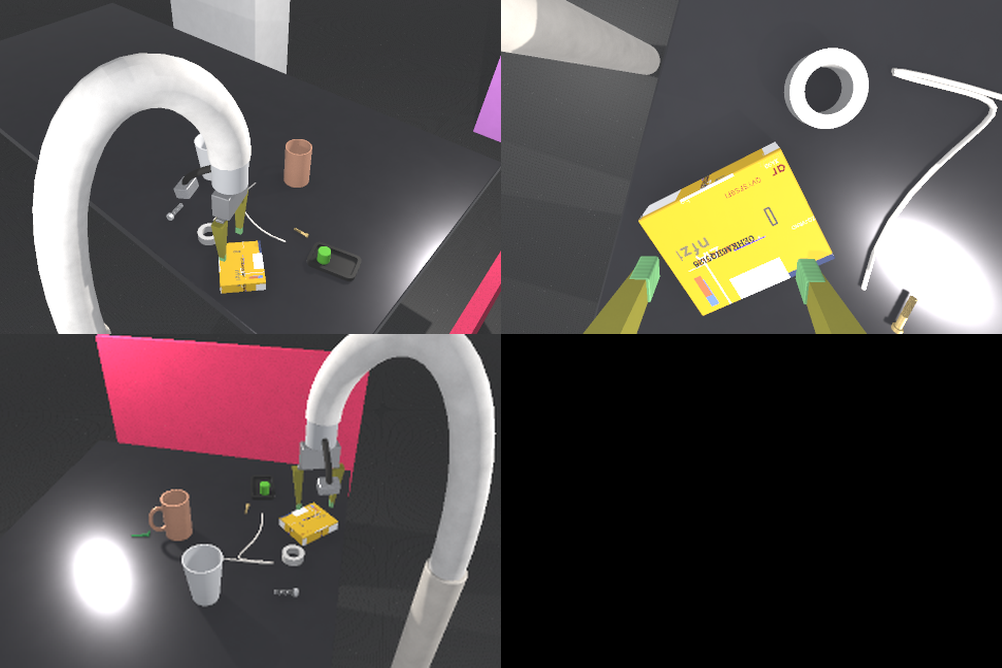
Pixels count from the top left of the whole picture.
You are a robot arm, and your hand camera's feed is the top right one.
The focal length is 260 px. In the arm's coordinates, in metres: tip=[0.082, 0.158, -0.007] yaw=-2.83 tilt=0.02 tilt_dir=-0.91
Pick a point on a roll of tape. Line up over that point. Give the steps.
Roll of tape: at (849, 88)
Going straight down, the gripper lands at: (729, 218)
Offset right in the image: about 0.079 m
Offset up in the image: about 0.092 m
Image right, in the arm's axes = (cos(yaw), sin(yaw)) = (cos(-2.83), sin(-2.83)) = (-0.952, -0.307)
Image up, in the arm's axes = (-sin(yaw), cos(yaw)) = (0.307, -0.952)
Move = offset right * image right + offset up * image up = 0.079 * (-0.952, -0.307) + 0.092 * (0.307, -0.952) = (-0.047, -0.112) m
Goal = tip + move = (0.082, 0.158) + (-0.047, -0.112) = (0.035, 0.046) m
Distance to move = sqrt((-0.047)^2 + (-0.112)^2) = 0.121 m
Already lined up (within 0.02 m)? 0.121 >= 0.02, so no
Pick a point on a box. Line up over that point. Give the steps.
Box: at (735, 230)
Going straight down, the gripper lands at: (729, 218)
Offset right in the image: about 0.005 m
Offset up in the image: about -0.010 m
Image right, in the arm's axes = (cos(yaw), sin(yaw)) = (cos(-2.83), sin(-2.83)) = (-0.952, -0.307)
Image up, in the arm's axes = (-sin(yaw), cos(yaw)) = (0.307, -0.952)
Move = offset right * image right + offset up * image up = 0.005 * (-0.952, -0.307) + (-0.010) * (0.307, -0.952) = (-0.008, 0.008) m
Goal = tip + move = (0.082, 0.158) + (-0.008, 0.008) = (0.074, 0.166) m
Distance to move = sqrt((-0.008)^2 + 0.008^2) = 0.011 m
Already lined up (within 0.02 m)? 0.011 < 0.02, so yes
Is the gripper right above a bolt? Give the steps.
Bolt: at (904, 316)
Going straight down, the gripper lands at: (729, 218)
Offset right in the image: about 0.157 m
Offset up in the image: about -0.103 m
Image right, in the arm's axes = (cos(yaw), sin(yaw)) = (cos(-2.83), sin(-2.83)) = (-0.952, -0.307)
Image up, in the arm's axes = (-sin(yaw), cos(yaw)) = (0.307, -0.952)
Move = offset right * image right + offset up * image up = 0.157 * (-0.952, -0.307) + (-0.103) * (0.307, -0.952) = (-0.181, 0.050) m
Goal = tip + move = (0.082, 0.158) + (-0.181, 0.050) = (-0.099, 0.208) m
Distance to move = sqrt((-0.181)^2 + 0.050^2) = 0.188 m
Lined up (within 0.02 m)? 0.188 >= 0.02, so no
